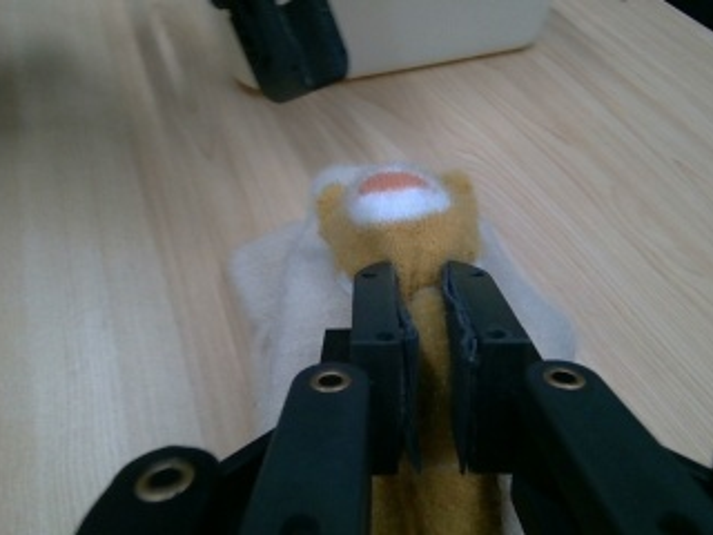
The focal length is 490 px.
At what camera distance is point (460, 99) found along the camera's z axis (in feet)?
1.161

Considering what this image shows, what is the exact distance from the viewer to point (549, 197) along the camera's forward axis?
296mm

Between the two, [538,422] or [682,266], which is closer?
[538,422]

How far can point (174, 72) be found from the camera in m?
0.351

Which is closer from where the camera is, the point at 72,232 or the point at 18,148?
the point at 72,232

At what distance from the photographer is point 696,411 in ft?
0.709

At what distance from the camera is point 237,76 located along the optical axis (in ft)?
1.141

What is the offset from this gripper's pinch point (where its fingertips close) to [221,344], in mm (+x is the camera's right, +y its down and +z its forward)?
(-75, 29, 113)

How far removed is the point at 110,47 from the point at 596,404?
411mm

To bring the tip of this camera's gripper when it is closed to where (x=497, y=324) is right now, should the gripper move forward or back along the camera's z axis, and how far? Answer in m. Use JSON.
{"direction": "back", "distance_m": 0.030}

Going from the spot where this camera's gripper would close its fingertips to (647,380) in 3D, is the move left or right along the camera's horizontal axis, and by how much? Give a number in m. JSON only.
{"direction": "right", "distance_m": 0.125}

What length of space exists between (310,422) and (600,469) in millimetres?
34

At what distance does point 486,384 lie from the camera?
77mm

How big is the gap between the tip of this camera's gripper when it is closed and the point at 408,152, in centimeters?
21.8

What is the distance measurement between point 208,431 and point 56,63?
11.78 inches

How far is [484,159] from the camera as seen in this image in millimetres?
314

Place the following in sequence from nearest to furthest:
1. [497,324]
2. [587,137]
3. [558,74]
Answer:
[497,324]
[587,137]
[558,74]

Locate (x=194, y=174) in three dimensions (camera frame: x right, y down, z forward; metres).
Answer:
(-0.095, -0.055, 0.290)

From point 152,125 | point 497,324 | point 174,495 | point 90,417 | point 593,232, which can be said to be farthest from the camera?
point 152,125

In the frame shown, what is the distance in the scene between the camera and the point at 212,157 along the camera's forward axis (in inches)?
11.78

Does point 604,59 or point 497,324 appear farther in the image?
point 604,59

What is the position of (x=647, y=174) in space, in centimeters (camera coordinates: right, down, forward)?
(19.5, -6.2, 31.4)

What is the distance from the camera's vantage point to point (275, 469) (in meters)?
0.054

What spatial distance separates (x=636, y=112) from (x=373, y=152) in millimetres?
212

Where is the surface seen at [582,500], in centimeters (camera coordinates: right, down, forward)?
(2.4, 2.5, 5.0)

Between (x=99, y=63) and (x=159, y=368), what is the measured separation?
0.254 metres

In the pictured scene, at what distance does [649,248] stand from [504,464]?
0.248 m
